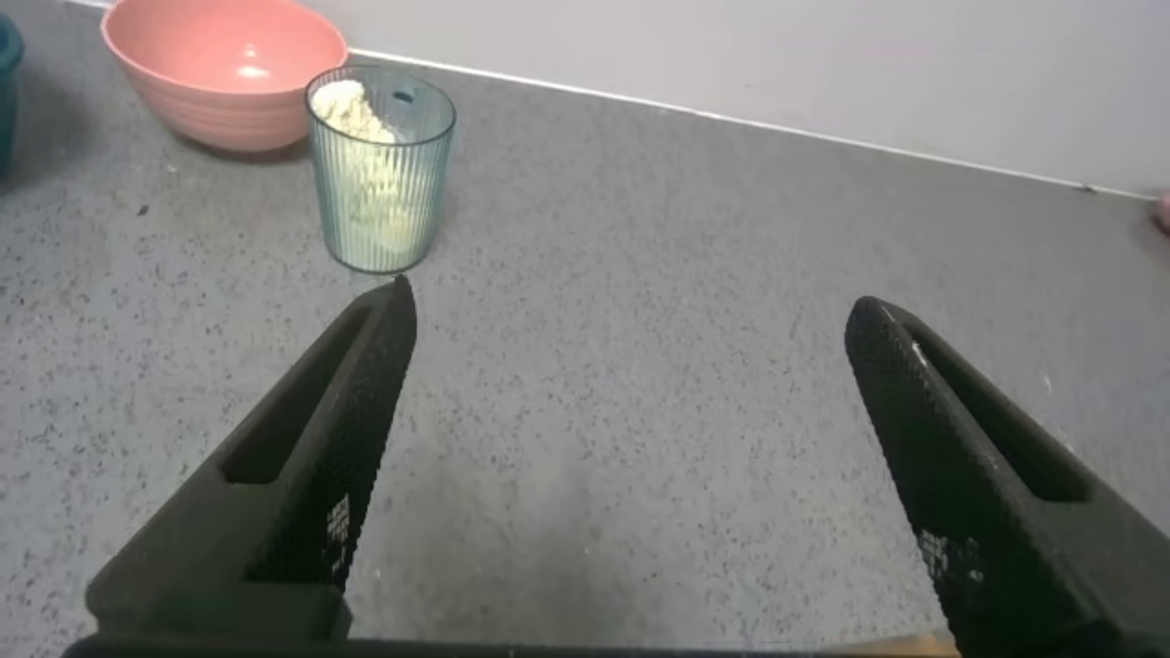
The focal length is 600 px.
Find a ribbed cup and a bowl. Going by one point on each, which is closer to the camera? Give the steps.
Ribbed cup: at (379, 176), depth ≈ 33.4 cm
Bowl: at (222, 57), depth ≈ 46.0 cm
Compare the depths: 33.4 < 46.0
Closer: ribbed cup
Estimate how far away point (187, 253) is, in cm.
37.0
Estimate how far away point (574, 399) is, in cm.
37.8
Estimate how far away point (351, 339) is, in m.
0.097
